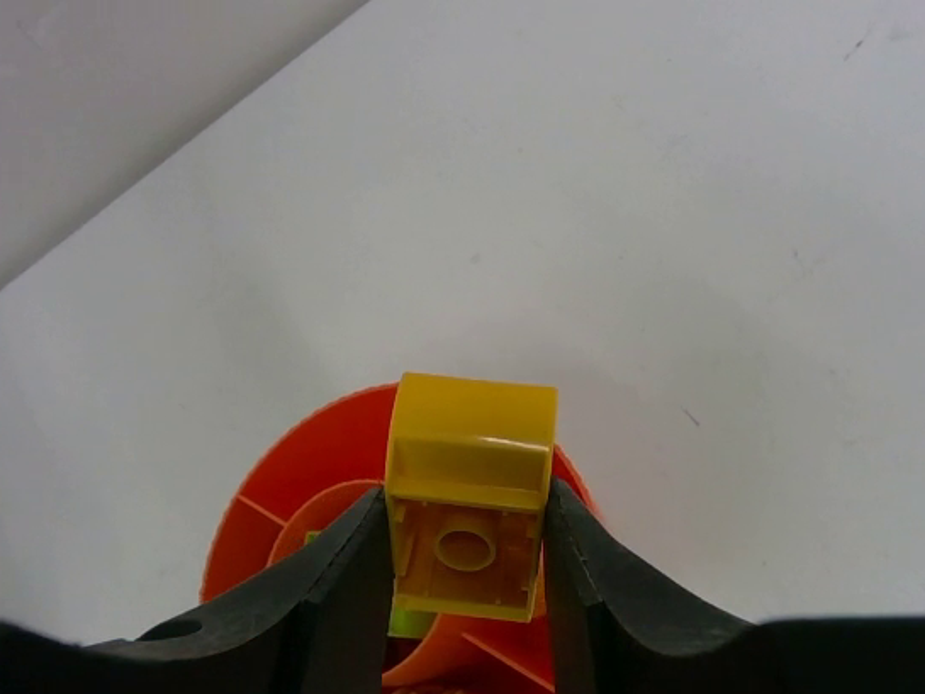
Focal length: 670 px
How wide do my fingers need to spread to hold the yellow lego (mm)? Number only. 30
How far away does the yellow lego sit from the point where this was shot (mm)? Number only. 123
